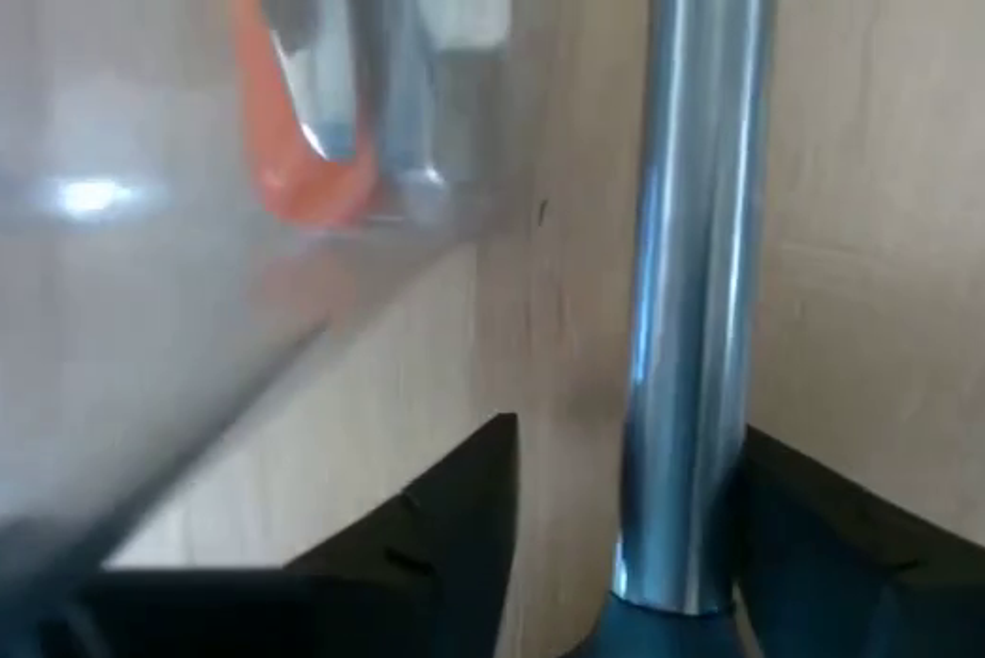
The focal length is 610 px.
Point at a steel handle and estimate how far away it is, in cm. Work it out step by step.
Location: (690, 300)
Edges: (635, 302), (747, 309)
Apparent size = √((747 - 635)² + (309 - 302)²) = 112 px
Actual size ≈ 1.5 cm
Depth = focal length · actual size / apparent size = 610 · 1.5 / 112 = 8.2 cm
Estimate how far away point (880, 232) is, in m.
0.097
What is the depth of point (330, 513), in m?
0.130
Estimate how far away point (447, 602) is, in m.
0.060
